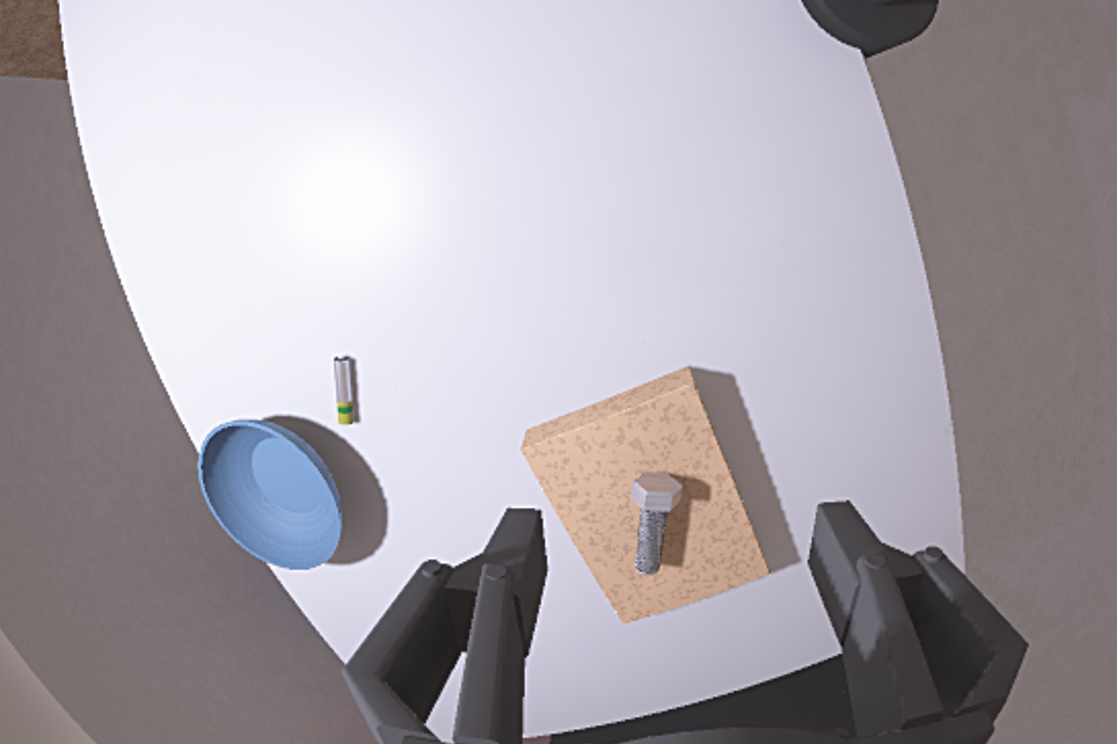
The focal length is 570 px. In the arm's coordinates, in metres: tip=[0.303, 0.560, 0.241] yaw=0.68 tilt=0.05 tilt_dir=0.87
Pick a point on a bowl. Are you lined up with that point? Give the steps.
Bowl: pixel (271, 492)
Spot straight below the gripper: (643, 337)
Error right in the picture: about -0.272 m
Error up in the picture: about -0.116 m
Picture right, in the arm's axes = (cos(yaw), sin(yaw)) = (cos(0.68), sin(0.68)) = (0.778, 0.629)
Picture up, in the arm's axes = (-sin(yaw), cos(yaw)) = (-0.629, 0.778)
Move = error right * picture right + error up * picture up = -0.272 * (0.778, 0.629) + (-0.116) * (-0.629, 0.778) = (-0.139, -0.261) m
New position = tip + move = (0.303, 0.560) + (-0.139, -0.261) = (0.164, 0.299) m
Length of the move = sqrt((-0.139)^2 + (-0.261)^2) = 0.296 m
Lined up (within 0.02 m)? 0.296 >= 0.02, so no
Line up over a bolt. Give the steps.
Bolt: pixel (652, 517)
Spot straight below the gripper: (643, 337)
Error right in the picture: about 0.003 m
Error up in the picture: about -0.093 m
Picture right, in the arm's axes = (cos(yaw), sin(yaw)) = (cos(0.68), sin(0.68)) = (0.778, 0.629)
Picture up, in the arm's axes = (-sin(yaw), cos(yaw)) = (-0.629, 0.778)
Move = error right * picture right + error up * picture up = 0.003 * (0.778, 0.629) + (-0.093) * (-0.629, 0.778) = (0.061, -0.070) m
New position = tip + move = (0.303, 0.560) + (0.061, -0.070) = (0.364, 0.490) m
Length of the move = sqrt(0.061^2 + (-0.070)^2) = 0.093 m
Lined up before moving (within 0.02 m)? 0.093 >= 0.02, so no
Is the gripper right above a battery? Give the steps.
Battery: pixel (343, 390)
Spot straight below the gripper: (643, 337)
Error right in the picture: about -0.187 m
Error up in the picture: about -0.029 m
Picture right, in the arm's axes = (cos(yaw), sin(yaw)) = (cos(0.68), sin(0.68)) = (0.778, 0.629)
Picture up, in the arm's axes = (-sin(yaw), cos(yaw)) = (-0.629, 0.778)
Move = error right * picture right + error up * picture up = -0.187 * (0.778, 0.629) + (-0.029) * (-0.629, 0.778) = (-0.127, -0.140) m
New position = tip + move = (0.303, 0.560) + (-0.127, -0.140) = (0.176, 0.420) m
Length of the move = sqrt((-0.127)^2 + (-0.140)^2) = 0.189 m
Lined up (within 0.02 m)? 0.189 >= 0.02, so no
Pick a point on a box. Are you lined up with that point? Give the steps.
Box: pixel (603, 515)
Spot straight below the gripper: (643, 337)
Error right in the picture: about -0.025 m
Error up in the picture: about -0.103 m
Picture right, in the arm's axes = (cos(yaw), sin(yaw)) = (cos(0.68), sin(0.68)) = (0.778, 0.629)
Picture up, in the arm's axes = (-sin(yaw), cos(yaw)) = (-0.629, 0.778)
Move = error right * picture right + error up * picture up = -0.025 * (0.778, 0.629) + (-0.103) * (-0.629, 0.778) = (0.045, -0.096) m
New position = tip + move = (0.303, 0.560) + (0.045, -0.096) = (0.348, 0.464) m
Length of the move = sqrt(0.045^2 + (-0.096)^2) = 0.106 m
Lined up (within 0.02 m)? 0.106 >= 0.02, so no
